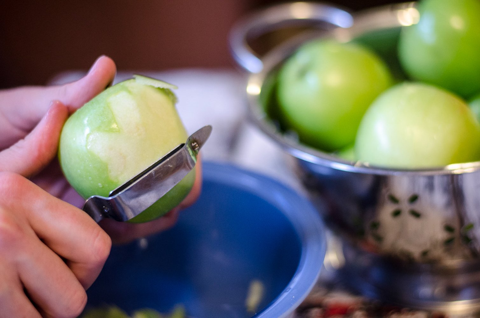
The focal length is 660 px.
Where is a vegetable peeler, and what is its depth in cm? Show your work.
Position in the image: (148, 183)
Edges: (95, 220), (211, 132)
Size in pixels = √((211 − 95)² + (220 − 132)²) = 146 px
True size ≈ 7.6 cm
Depth = focal length × true size / size in pixels = 660 × 7.6 / 146 = 34.4 cm
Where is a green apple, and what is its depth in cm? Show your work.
Position in the image: (123, 140)
Edges: (73, 186), (174, 94)
Size in pixels = √((174 − 73)² + (186 − 94)²) = 137 px
True size ≈ 7.6 cm
Depth = focal length × true size / size in pixels = 660 × 7.6 / 137 = 36.6 cm
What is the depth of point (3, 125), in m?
0.418
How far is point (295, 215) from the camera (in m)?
0.426
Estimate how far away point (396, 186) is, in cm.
39.7
